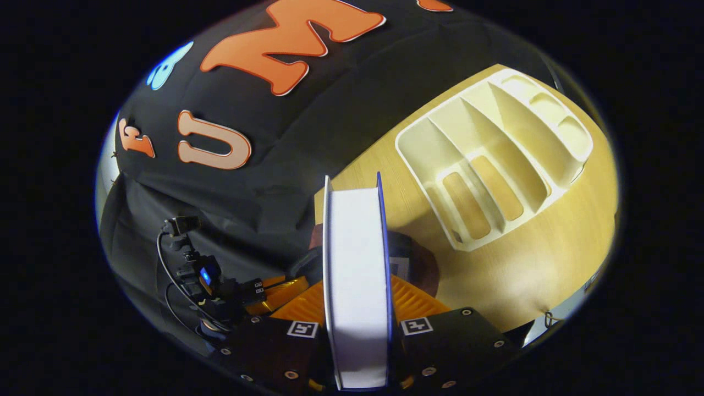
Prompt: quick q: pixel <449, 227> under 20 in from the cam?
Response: yes

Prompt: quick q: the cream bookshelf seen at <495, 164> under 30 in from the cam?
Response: yes

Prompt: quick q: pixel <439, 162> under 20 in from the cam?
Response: yes

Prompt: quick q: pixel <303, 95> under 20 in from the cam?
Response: yes

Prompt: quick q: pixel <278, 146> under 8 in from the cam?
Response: no

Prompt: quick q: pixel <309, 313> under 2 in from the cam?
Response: no

